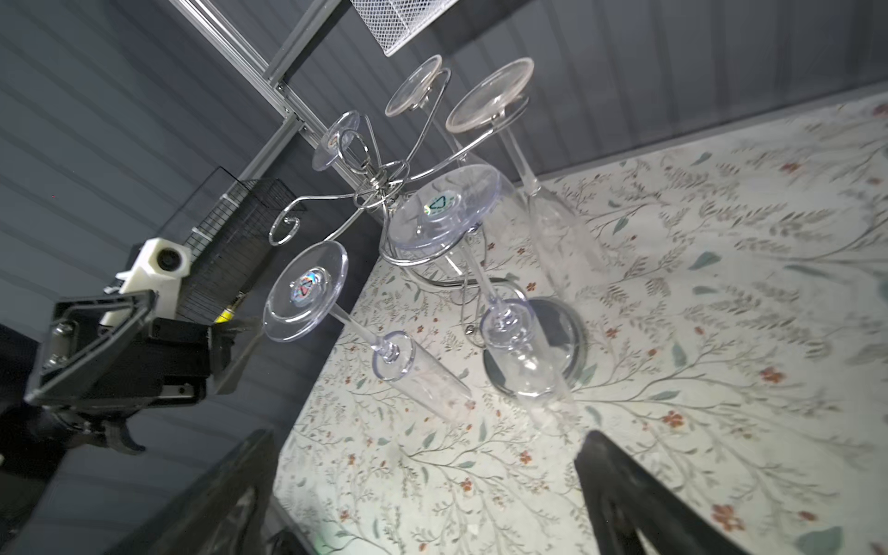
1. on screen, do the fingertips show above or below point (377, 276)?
below
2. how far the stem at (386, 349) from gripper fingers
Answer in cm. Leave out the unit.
19.0
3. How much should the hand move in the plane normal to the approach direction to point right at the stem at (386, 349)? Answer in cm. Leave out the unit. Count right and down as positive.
(-3.4, 9.8)
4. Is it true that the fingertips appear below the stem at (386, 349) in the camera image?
yes
